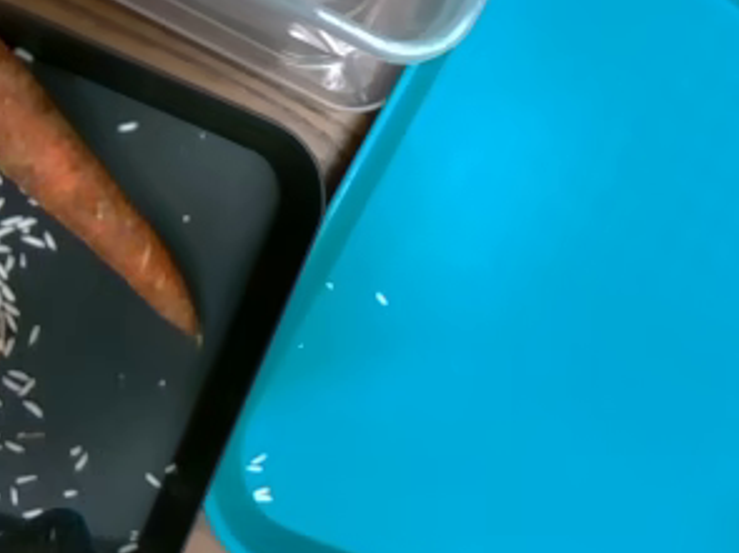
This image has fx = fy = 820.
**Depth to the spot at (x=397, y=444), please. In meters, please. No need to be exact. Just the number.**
0.32

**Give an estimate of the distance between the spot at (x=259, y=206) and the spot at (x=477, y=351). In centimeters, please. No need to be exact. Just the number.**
10

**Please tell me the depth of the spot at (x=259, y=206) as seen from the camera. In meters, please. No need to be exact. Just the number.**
0.30

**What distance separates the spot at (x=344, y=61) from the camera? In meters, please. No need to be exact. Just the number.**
0.29

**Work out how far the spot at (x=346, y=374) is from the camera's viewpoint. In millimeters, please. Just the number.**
313

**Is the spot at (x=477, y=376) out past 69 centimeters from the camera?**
no

